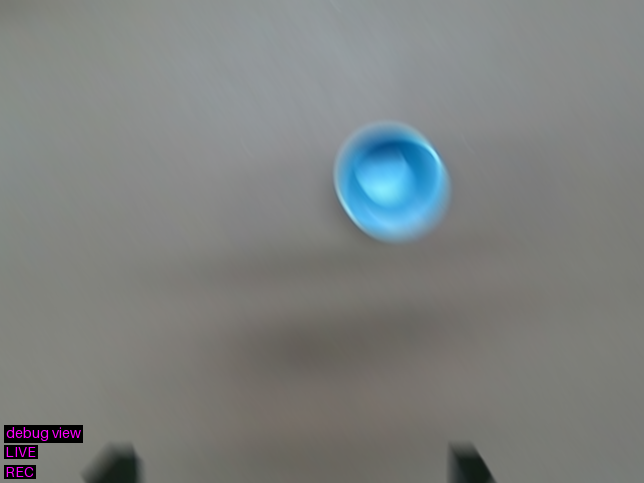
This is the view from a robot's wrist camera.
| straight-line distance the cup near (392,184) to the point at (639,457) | 39.9 cm |
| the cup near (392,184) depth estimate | 49.1 cm |
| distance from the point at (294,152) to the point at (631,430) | 45.4 cm |
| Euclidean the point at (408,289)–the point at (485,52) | 22.9 cm |
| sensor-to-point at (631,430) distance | 54.1 cm |
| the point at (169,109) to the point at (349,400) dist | 33.6 cm |
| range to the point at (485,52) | 47.4 cm |
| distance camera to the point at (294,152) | 49.6 cm |
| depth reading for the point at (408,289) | 51.9 cm |
